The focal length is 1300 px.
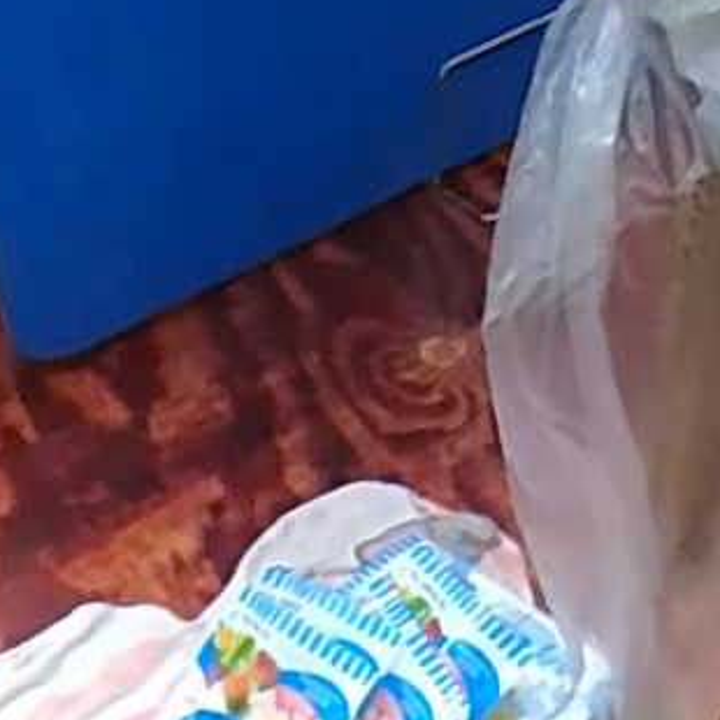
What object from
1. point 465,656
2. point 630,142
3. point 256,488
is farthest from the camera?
point 256,488

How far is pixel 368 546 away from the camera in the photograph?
525mm

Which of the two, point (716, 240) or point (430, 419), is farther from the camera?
point (430, 419)

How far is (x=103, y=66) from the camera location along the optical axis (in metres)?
0.581

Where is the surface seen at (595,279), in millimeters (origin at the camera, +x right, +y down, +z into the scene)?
(56, -19, 309)

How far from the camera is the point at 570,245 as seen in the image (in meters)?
0.311

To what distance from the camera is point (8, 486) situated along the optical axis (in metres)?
0.565

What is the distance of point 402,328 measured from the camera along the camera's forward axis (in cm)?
63.6

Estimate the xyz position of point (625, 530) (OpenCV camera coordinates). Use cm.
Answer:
(7.3, 4.7, 35.4)

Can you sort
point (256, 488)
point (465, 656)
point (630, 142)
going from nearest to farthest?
1. point (630, 142)
2. point (465, 656)
3. point (256, 488)

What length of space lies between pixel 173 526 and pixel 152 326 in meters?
0.132

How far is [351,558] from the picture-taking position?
523 mm

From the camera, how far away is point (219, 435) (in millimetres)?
585

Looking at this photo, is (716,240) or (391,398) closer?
(716,240)

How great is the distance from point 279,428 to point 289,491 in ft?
0.133

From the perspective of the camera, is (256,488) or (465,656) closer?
(465,656)

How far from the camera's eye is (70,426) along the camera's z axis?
59.1cm

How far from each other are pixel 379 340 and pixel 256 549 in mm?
143

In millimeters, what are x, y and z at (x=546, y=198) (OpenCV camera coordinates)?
(45, -39, 317)

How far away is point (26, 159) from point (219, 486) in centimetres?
18.9

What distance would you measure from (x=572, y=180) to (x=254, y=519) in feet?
0.907

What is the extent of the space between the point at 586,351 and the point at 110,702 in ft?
0.823

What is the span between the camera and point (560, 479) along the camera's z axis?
0.347 metres
